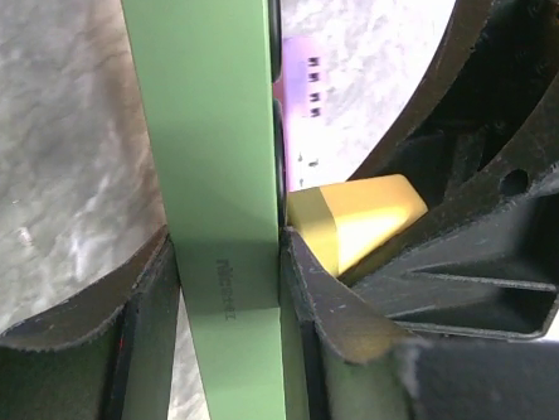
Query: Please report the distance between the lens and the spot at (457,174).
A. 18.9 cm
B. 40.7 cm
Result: A
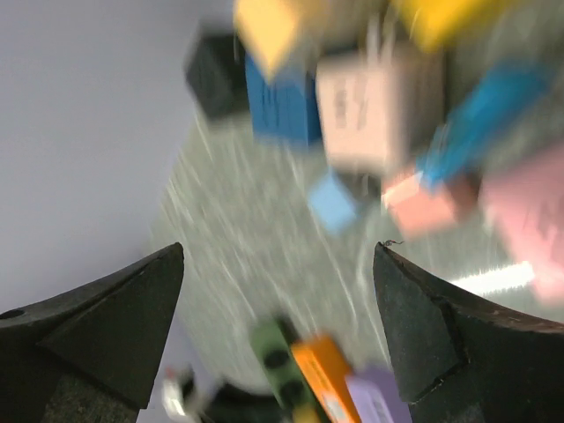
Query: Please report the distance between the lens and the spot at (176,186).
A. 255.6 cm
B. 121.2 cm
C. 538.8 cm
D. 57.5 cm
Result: D
